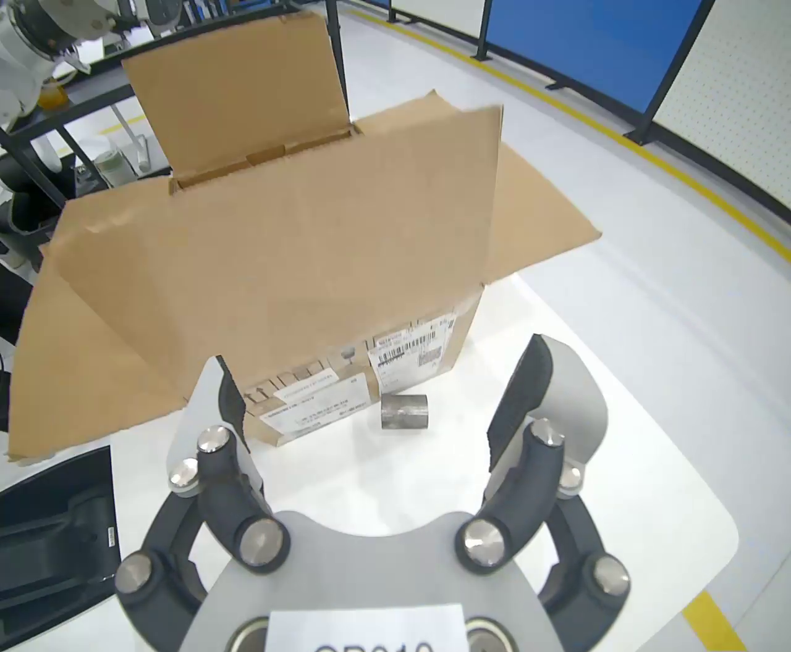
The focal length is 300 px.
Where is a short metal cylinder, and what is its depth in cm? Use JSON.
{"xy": [405, 413], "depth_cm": 31.0}
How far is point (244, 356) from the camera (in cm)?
19.5
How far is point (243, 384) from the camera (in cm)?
21.0
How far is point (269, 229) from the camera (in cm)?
15.0
